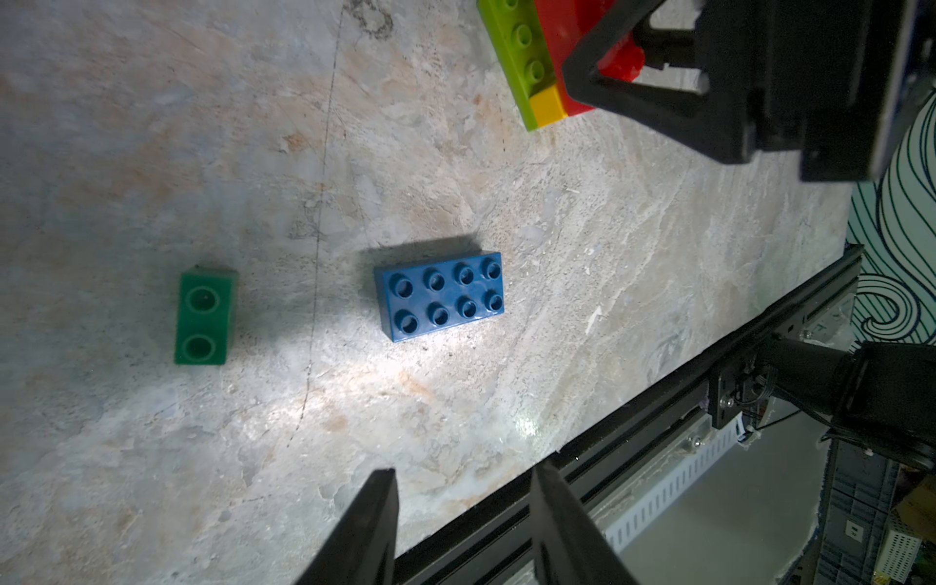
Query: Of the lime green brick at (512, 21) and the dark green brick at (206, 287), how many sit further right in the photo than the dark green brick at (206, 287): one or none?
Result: one
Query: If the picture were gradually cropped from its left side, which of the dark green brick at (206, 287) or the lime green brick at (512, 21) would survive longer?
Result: the lime green brick
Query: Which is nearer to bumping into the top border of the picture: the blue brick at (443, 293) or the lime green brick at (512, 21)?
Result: the lime green brick
